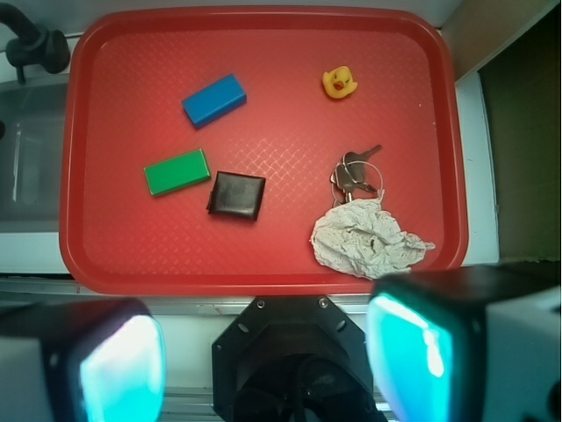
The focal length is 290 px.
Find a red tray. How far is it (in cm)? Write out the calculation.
Pixel: (124, 254)
Edges: (63, 151), (460, 151)
Apparent size = 460 - 63 = 397 px
Real size ≈ 41.0 cm
Distance = focal length × real size / apparent size = 290 × 41.0 / 397 = 29.9 cm
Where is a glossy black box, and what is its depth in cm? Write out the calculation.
Pixel: (238, 195)
Edges: (211, 191), (261, 199)
Apparent size = √((261 - 211)² + (199 - 191)²) = 51 px
Real size ≈ 4.7 cm
Distance = focal length × real size / apparent size = 290 × 4.7 / 51 = 26.7 cm
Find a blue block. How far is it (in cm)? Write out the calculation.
Pixel: (214, 98)
Edges: (188, 115), (241, 86)
Apparent size = √((241 - 188)² + (115 - 86)²) = 60 px
Real size ≈ 6.1 cm
Distance = focal length × real size / apparent size = 290 × 6.1 / 60 = 29.5 cm
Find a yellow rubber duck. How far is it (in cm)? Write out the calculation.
Pixel: (340, 83)
Edges: (325, 89), (352, 75)
Apparent size = √((352 - 325)² + (89 - 75)²) = 30 px
Real size ≈ 3.0 cm
Distance = focal length × real size / apparent size = 290 × 3.0 / 30 = 29.0 cm
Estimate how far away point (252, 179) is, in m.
0.273
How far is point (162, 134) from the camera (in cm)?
29.7
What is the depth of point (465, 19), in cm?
28.5
